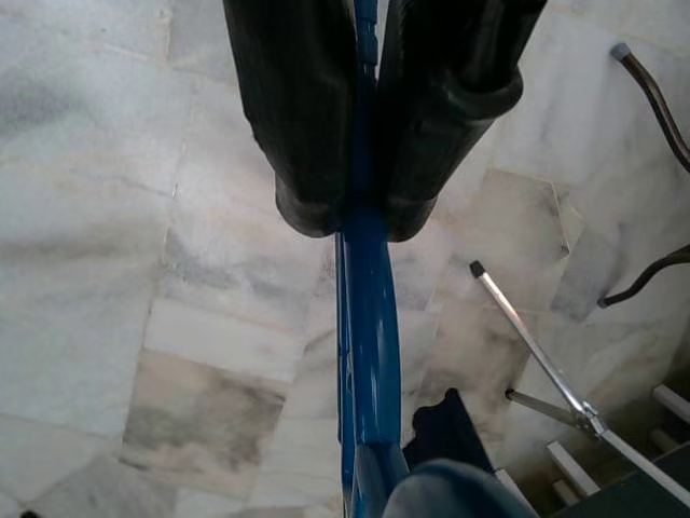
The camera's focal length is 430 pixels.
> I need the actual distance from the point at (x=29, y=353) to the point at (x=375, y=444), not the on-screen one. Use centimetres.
My estimate is 85.9 cm.
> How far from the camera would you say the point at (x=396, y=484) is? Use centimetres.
About 7.8 cm from the camera.
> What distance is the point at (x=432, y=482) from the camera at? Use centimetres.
I'd say 6.9 cm.
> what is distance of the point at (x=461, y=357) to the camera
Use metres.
The camera is 1.012 m from the point at (x=461, y=357).
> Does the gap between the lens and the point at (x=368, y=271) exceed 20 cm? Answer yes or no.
No
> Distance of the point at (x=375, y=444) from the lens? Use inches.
The depth is 3.1 in.
